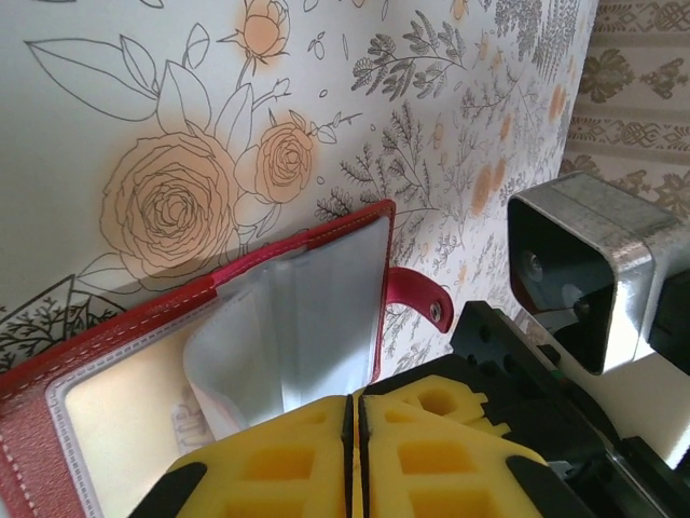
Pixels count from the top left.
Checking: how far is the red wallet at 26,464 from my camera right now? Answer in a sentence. As far as I can tell, the red wallet at 26,464 is 89 millimetres from the camera.
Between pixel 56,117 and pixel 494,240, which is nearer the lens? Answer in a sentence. Of the two, pixel 494,240 and pixel 56,117, the one nearest the camera is pixel 56,117.
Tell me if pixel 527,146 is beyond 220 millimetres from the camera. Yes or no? Yes.
